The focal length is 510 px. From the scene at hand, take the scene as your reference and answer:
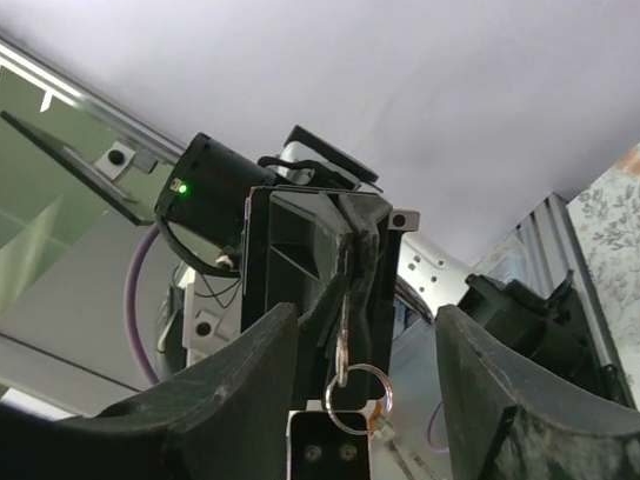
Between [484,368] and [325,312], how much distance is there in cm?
9.1

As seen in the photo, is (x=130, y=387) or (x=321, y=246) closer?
(x=321, y=246)

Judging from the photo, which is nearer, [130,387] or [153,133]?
[153,133]

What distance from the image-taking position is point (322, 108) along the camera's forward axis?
73.9 centimetres

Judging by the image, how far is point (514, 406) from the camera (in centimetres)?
7.2

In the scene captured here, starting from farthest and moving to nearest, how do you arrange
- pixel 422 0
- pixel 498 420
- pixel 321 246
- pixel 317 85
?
pixel 317 85 → pixel 422 0 → pixel 321 246 → pixel 498 420

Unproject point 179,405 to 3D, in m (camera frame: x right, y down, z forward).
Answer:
(-0.020, 0.024, 0.076)

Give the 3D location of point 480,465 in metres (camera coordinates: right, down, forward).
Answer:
(0.028, 0.040, 0.086)

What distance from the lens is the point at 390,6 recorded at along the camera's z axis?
25.16 inches

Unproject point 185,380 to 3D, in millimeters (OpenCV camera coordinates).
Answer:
(-23, 24, 90)

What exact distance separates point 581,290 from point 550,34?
32.3cm

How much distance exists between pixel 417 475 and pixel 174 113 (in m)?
0.626

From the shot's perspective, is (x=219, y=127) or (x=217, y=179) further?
(x=219, y=127)

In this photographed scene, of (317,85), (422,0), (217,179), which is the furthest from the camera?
(317,85)

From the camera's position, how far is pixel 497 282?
48.5 cm

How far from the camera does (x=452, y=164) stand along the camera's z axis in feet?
2.463

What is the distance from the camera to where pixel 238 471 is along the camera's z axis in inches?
3.30

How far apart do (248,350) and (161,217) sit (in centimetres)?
21.2

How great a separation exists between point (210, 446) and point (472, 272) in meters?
0.464

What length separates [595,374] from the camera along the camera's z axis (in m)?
0.478

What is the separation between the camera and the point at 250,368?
0.095 meters

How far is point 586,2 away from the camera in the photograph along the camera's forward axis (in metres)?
0.589

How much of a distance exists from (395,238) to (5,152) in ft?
10.684
